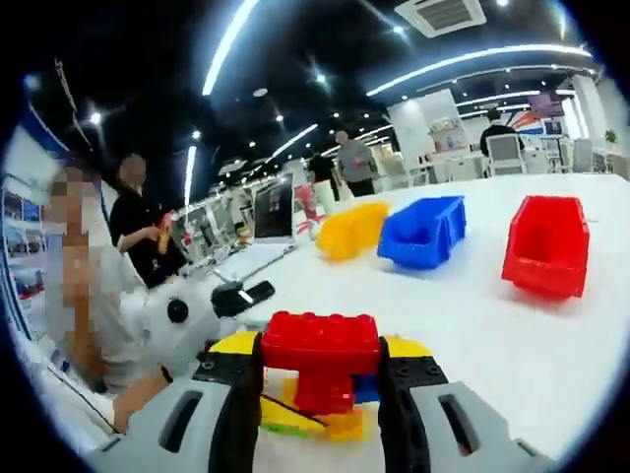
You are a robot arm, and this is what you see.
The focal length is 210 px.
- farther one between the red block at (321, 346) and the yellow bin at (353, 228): yellow bin
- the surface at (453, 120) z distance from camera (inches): 107.4
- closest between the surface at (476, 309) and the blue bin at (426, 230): surface at (476, 309)
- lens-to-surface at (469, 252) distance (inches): 11.1
